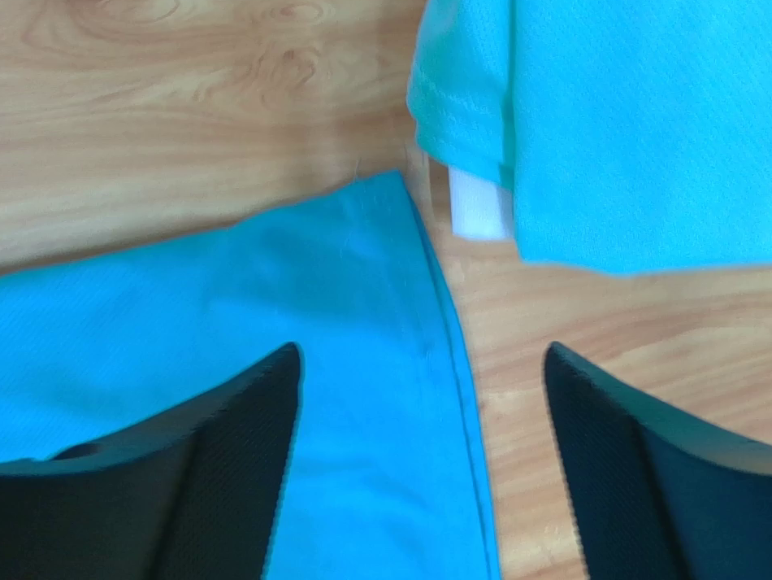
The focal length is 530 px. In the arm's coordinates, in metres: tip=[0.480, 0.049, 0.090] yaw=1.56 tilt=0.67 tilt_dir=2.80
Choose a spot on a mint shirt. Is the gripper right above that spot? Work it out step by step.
Mint shirt: pixel (708, 128)
Spot straight below the gripper: (387, 289)
Offset right in the image: about 0.088 m
Offset up in the image: about 0.060 m
Image right, in the arm's axes = (cos(yaw), sin(yaw)) = (cos(1.56), sin(1.56)) = (0.011, 1.000)
Image up, in the arm's axes = (-sin(yaw), cos(yaw)) = (-1.000, 0.011)
Move = offset right * image right + offset up * image up = 0.088 * (0.011, 1.000) + 0.060 * (-1.000, 0.011) = (-0.059, 0.089) m
Goal = tip + move = (0.480, 0.049) + (-0.059, 0.089) = (0.421, 0.138) m
Distance to move = sqrt((-0.059)^2 + 0.089^2) = 0.107 m
Lined up (within 0.02 m)? 0.107 >= 0.02, so no
